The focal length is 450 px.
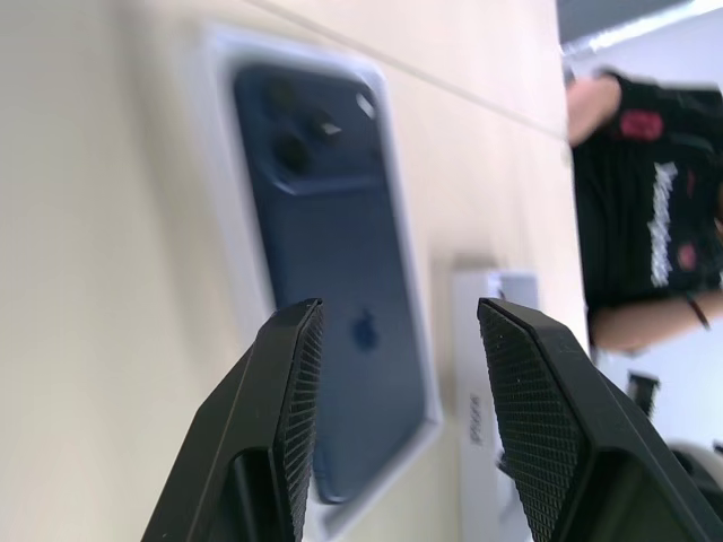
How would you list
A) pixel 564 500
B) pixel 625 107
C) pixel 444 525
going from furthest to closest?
pixel 625 107 → pixel 444 525 → pixel 564 500

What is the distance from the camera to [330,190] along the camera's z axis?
0.173 meters

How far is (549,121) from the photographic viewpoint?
18.82 inches

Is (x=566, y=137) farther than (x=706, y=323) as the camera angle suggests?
No

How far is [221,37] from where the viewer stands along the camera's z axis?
14.9 centimetres

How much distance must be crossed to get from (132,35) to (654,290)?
1.002 metres

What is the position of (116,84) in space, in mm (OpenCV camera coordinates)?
(-70, -54, 125)

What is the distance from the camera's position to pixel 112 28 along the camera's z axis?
0.125 m

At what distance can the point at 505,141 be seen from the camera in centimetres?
36.5

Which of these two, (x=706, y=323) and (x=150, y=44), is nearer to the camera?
(x=150, y=44)

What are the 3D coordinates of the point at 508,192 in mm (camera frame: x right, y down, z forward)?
(122, -67, 369)

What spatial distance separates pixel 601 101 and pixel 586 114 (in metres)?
0.040

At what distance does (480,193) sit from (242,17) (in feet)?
0.699

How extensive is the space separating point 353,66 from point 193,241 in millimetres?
115

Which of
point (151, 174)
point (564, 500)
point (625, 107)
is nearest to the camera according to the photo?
point (564, 500)

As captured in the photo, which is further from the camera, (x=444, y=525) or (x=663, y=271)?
(x=663, y=271)

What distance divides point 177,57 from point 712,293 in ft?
3.445

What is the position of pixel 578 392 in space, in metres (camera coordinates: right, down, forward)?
(0.031, 0.017, 0.064)

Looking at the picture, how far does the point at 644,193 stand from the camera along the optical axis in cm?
85.6

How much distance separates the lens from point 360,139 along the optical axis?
19.2 cm

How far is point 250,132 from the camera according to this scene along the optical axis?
149 millimetres

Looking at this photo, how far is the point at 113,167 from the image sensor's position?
0.407ft
